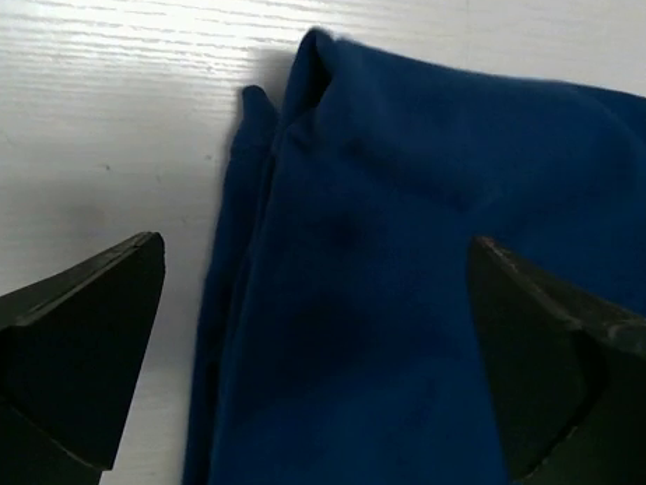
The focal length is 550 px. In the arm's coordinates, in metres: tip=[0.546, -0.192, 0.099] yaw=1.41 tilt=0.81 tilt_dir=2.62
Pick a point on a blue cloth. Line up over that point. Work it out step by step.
Blue cloth: at (340, 390)
Going straight down, the gripper lands at: (257, 203)
Error right in the image ≈ 0.037 m
Error up in the image ≈ -0.088 m
Image right, in the arm's axes = (cos(yaw), sin(yaw)) = (cos(1.41), sin(1.41)) = (0.160, 0.987)
Image up, in the arm's axes = (-sin(yaw), cos(yaw)) = (-0.987, 0.160)
Move = error right × image right + error up × image up = 0.037 × (0.160, 0.987) + (-0.088) × (-0.987, 0.160) = (0.093, 0.022) m
Target = tip + move = (0.546, -0.192) + (0.093, 0.022) = (0.639, -0.170) m
Distance to move = √(0.093² + 0.022²) = 0.096 m
Already lined up (within 0.02 m)? 0.096 ≥ 0.02, so no
